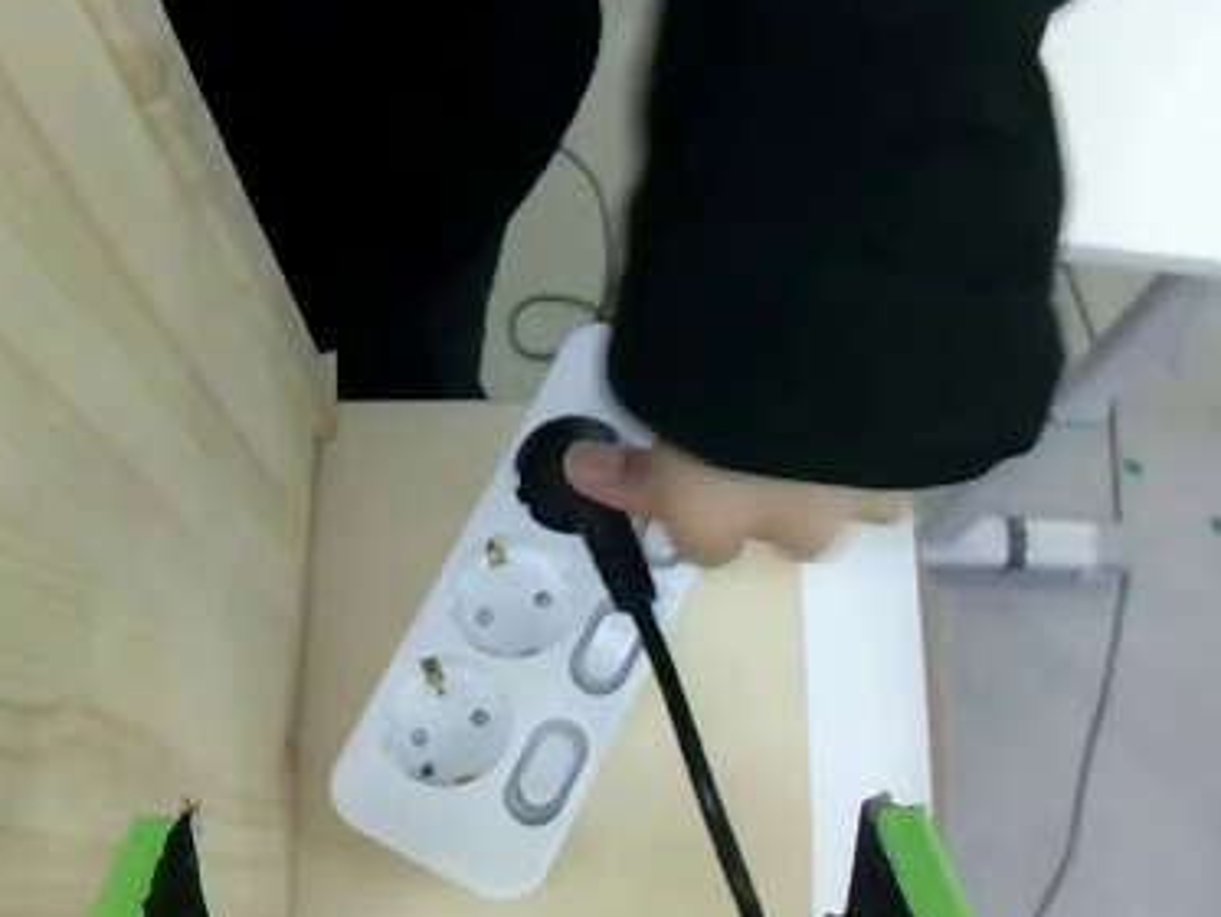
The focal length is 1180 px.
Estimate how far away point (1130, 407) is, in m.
1.347
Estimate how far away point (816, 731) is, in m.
0.365
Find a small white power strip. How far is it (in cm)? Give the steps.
Pixel: (502, 669)
Opposite edges: (446, 560), (642, 666)
Size in the image = √((642 - 446)² + (666 - 560)²) = 223 px
Physical size ≈ 6.6 cm
Distance = focal length × physical size / size in the image = 1180 × 6.6 / 223 = 34.9 cm
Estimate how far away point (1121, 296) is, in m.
1.376
